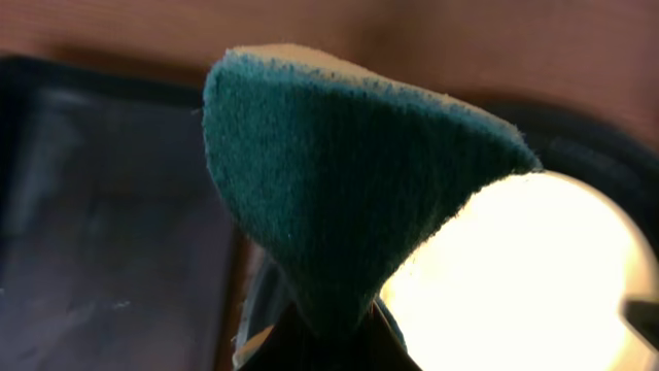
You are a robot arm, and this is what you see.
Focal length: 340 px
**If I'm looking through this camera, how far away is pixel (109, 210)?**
257 mm

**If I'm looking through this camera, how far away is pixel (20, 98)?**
238 mm

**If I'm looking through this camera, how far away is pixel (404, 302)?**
244 mm

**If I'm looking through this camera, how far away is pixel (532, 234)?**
245 mm

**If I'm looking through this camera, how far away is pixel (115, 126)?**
261 mm

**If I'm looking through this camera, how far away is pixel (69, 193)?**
258 mm

